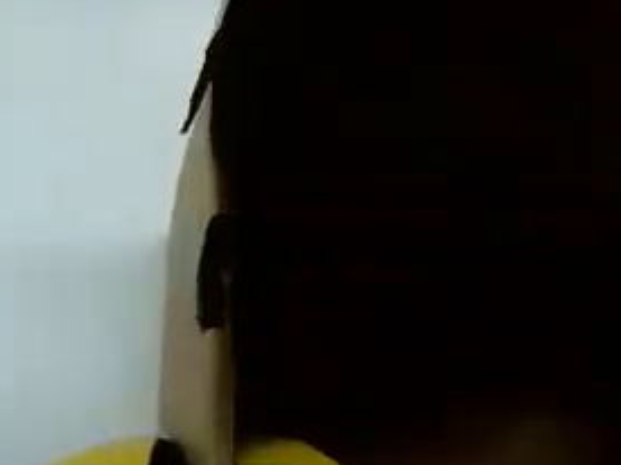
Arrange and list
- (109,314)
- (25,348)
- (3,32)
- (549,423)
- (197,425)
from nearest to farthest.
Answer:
(197,425)
(25,348)
(109,314)
(549,423)
(3,32)

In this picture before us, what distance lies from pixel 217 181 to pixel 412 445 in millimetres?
134

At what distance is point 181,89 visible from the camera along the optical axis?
271 millimetres

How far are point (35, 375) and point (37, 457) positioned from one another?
0.101ft

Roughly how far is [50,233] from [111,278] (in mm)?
34

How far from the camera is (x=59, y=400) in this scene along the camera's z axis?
143mm

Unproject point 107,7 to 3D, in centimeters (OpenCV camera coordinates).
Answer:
(-14.3, -17.1, 30.7)

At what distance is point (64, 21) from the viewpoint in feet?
0.916

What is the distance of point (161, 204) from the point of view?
21.3 cm

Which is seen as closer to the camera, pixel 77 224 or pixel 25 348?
pixel 25 348

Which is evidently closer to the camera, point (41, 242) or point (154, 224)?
point (41, 242)

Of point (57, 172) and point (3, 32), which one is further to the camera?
point (3, 32)

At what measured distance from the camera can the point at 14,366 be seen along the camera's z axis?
14.2cm

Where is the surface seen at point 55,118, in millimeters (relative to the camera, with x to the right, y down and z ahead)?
(-131, -61, 221)

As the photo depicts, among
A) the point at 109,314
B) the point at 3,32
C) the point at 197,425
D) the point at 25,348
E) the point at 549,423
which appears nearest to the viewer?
the point at 197,425

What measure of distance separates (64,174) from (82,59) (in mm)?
101

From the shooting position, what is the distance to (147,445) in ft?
0.313

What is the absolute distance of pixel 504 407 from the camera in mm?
197

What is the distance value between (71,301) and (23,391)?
42 mm

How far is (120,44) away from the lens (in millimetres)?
282

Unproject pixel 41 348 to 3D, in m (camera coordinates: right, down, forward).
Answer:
(-0.096, 0.044, 0.151)

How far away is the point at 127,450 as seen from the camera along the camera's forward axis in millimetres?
92

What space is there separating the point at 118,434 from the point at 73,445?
16 millimetres
